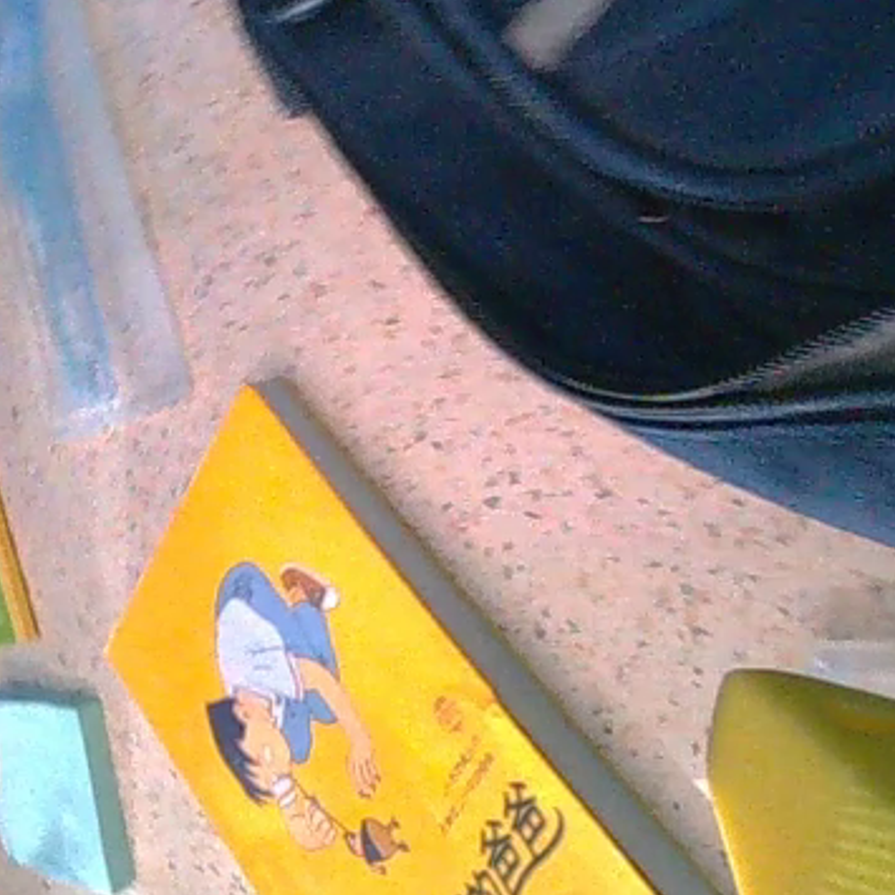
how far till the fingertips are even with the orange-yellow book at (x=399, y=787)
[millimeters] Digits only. 121
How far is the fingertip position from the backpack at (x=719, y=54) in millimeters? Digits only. 112
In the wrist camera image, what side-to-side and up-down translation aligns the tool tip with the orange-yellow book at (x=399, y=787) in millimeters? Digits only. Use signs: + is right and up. +16, -153
